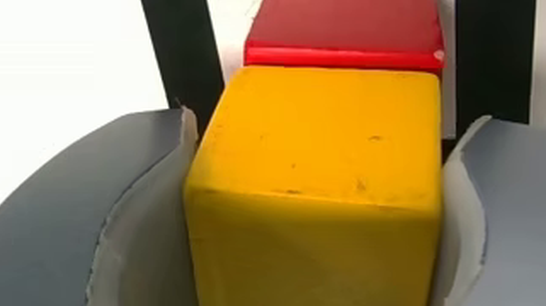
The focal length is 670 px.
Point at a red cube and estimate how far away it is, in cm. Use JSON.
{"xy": [346, 26], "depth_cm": 14.2}
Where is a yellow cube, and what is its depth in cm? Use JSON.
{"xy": [317, 208], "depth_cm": 10.3}
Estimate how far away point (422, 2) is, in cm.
15.1
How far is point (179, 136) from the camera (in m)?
0.110
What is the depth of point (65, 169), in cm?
10.3
